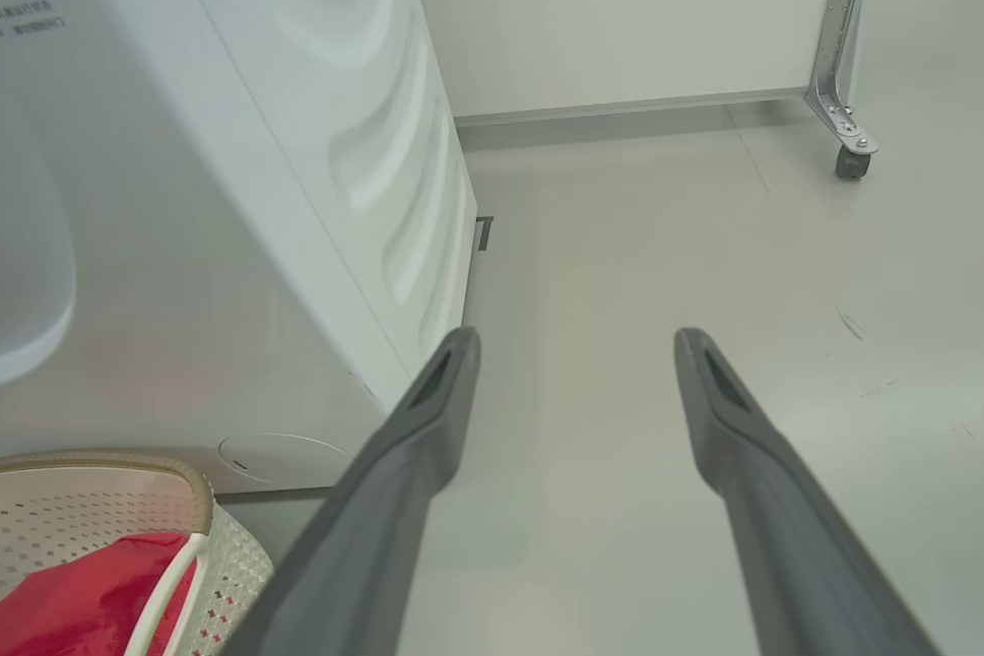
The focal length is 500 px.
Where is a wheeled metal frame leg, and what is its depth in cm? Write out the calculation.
Pixel: (822, 95)
Edges: (825, 9), (850, 179)
Span in pixels = √((850 − 825)² + (179 − 9)²) = 172 px
Physical span ≈ 27.1 cm
Depth = focal length × physical span ÷ span in pixels = 500 × 27.1 ÷ 172 = 78.8 cm
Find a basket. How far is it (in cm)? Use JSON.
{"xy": [31, 509], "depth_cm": 43.6}
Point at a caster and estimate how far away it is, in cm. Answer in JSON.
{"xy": [853, 164], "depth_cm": 75.6}
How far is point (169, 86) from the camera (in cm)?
20.7
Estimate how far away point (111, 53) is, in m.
0.19
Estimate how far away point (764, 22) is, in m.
0.77
